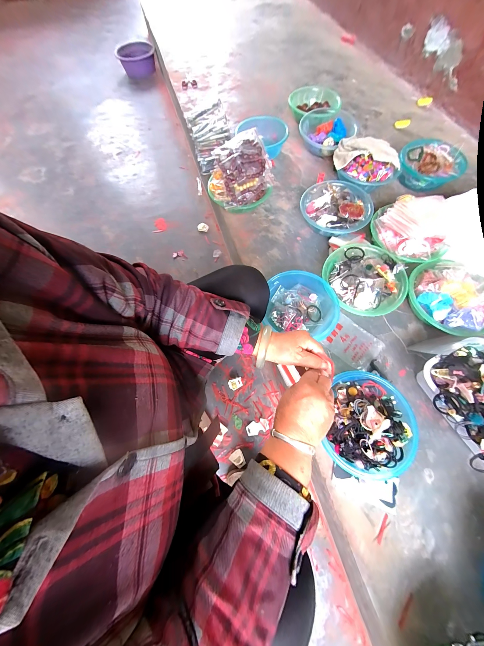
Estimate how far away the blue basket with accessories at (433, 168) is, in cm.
81.6
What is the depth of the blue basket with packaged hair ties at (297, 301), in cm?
62.8
